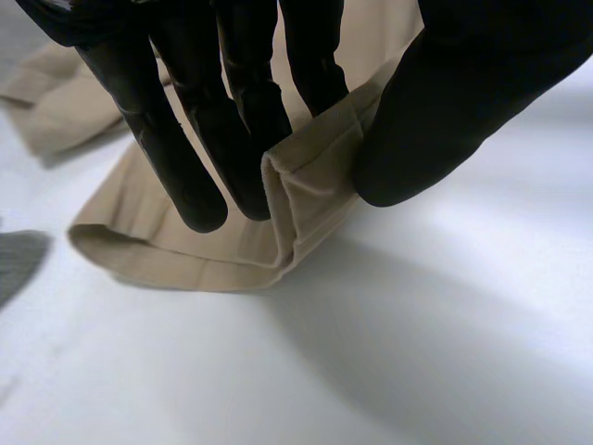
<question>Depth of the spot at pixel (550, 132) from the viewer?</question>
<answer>about 204 mm</answer>
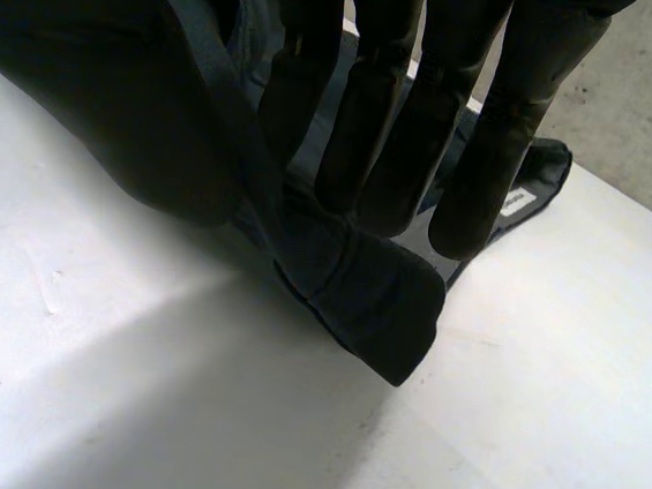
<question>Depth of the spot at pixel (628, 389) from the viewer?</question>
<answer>about 246 mm</answer>
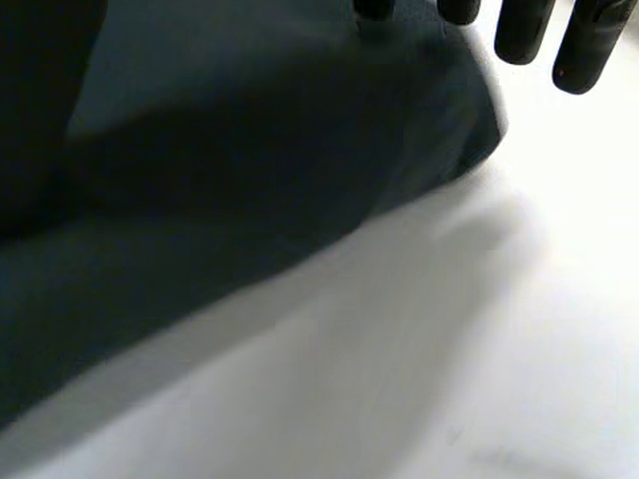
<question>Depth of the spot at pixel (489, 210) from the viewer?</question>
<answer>about 214 mm</answer>
